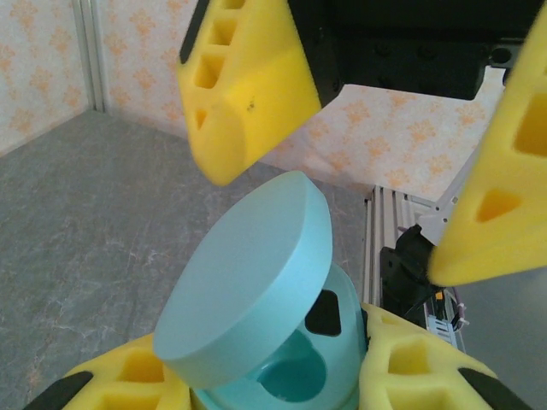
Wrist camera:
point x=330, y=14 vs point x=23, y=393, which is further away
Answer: Point x=23, y=393 is the farther one.
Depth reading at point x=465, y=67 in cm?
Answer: Maybe 11.0 cm.
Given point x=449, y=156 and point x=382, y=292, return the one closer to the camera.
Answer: I'd say point x=382, y=292.
